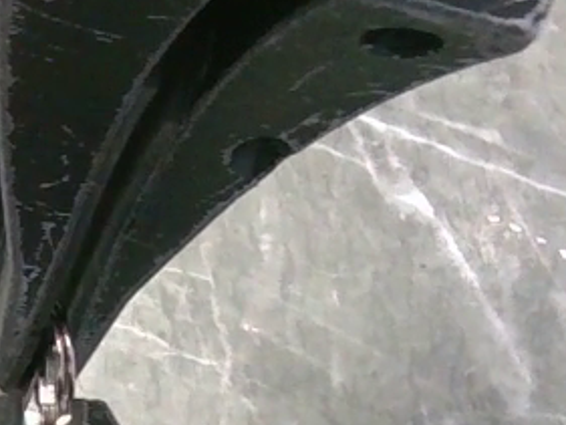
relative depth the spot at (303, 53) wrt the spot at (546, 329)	-0.264 metres
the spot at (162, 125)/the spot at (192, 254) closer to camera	the spot at (162, 125)
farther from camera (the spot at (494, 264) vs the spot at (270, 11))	the spot at (494, 264)
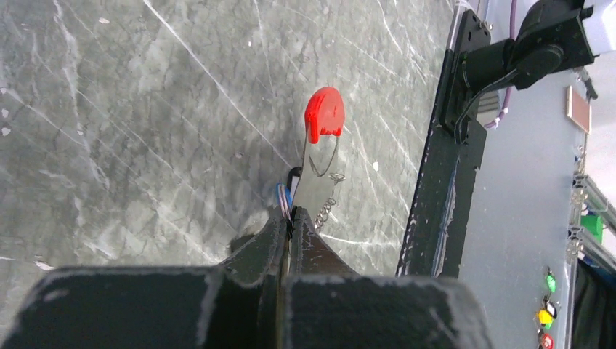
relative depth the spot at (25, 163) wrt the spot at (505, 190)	-0.327 metres
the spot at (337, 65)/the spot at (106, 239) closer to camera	the spot at (106, 239)
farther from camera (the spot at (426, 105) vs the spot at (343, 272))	the spot at (426, 105)
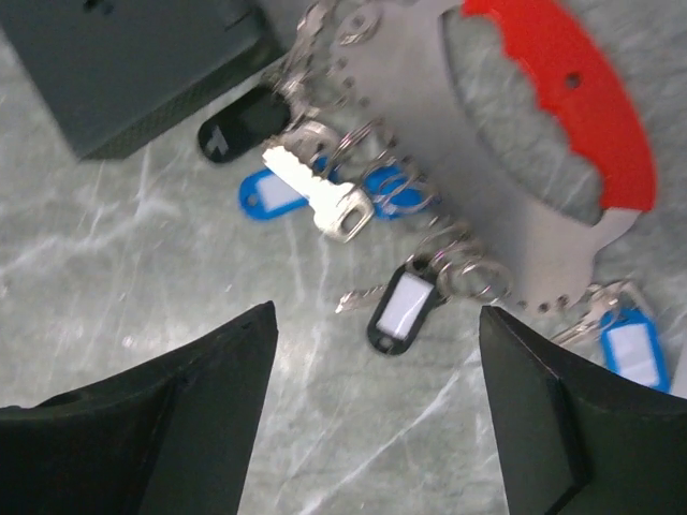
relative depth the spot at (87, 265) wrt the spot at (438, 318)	0.046 metres
